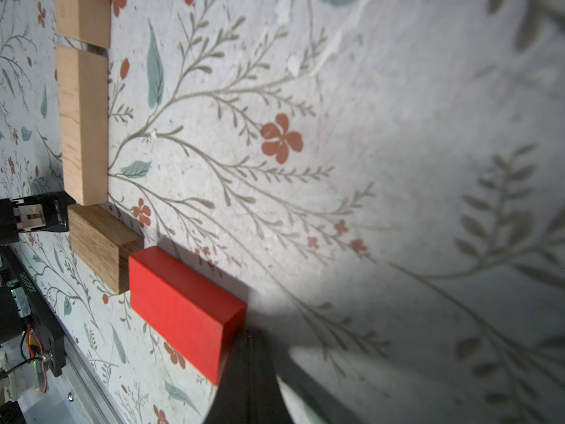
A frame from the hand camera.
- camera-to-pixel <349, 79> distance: 7cm.
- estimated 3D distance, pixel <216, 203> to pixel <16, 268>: 38cm.
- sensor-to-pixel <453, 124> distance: 6cm.
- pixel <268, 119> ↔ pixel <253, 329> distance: 8cm.
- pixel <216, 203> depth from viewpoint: 10cm.
